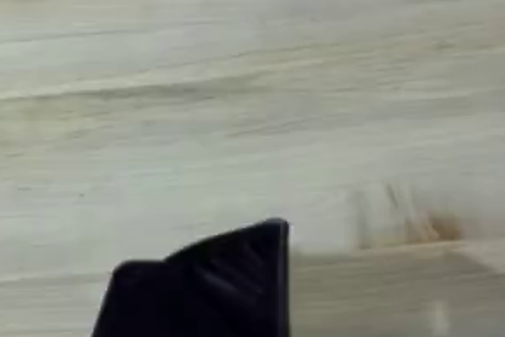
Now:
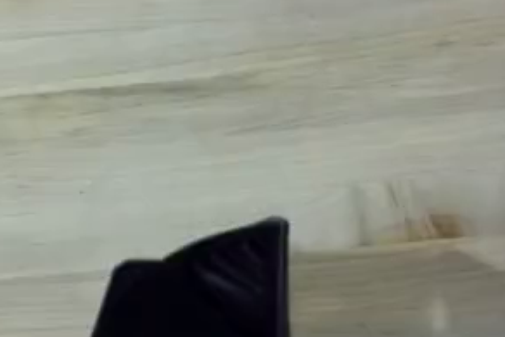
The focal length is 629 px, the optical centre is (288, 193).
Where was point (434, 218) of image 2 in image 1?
[435, 220]
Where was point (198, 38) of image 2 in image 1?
[198, 41]
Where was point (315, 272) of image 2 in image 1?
[316, 274]
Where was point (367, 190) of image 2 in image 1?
[368, 193]
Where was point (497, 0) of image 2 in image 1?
[497, 3]
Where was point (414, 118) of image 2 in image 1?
[414, 120]
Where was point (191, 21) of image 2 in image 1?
[192, 24]
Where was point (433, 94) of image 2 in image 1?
[433, 96]
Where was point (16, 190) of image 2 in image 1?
[17, 193]
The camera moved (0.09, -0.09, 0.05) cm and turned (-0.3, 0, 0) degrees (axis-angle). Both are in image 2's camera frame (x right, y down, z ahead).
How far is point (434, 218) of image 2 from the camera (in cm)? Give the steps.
In image 1: (435, 220)
Lens distortion: small
With the camera's turn undone = (435, 220) rotated by (0.3, 0, 0) degrees = (435, 217)
Parallax in x = 435 - 434 = 1 px, too small to triangulate
Depth ≈ 45.6 cm
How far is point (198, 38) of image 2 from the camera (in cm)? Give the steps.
In image 1: (198, 41)
Lens distortion: small
With the camera's turn undone = (198, 41) rotated by (0.3, 0, 0) degrees = (198, 38)
Parallax in x = 198 - 198 = 0 px, too small to triangulate
Depth ≈ 49.2 cm
